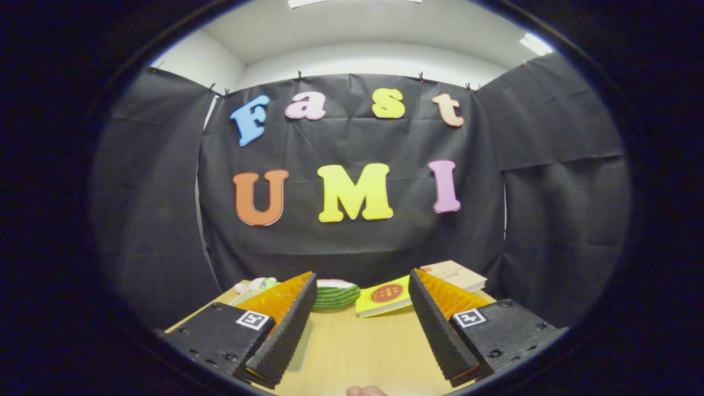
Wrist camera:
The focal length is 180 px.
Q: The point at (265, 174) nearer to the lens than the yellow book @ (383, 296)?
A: No
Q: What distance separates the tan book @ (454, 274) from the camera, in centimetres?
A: 56.0 cm
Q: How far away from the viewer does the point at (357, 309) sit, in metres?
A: 0.527 m
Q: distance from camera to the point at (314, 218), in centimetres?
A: 85.1 cm
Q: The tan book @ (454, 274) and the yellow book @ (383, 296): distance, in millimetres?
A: 289 mm
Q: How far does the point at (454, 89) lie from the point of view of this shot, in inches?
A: 35.9 in
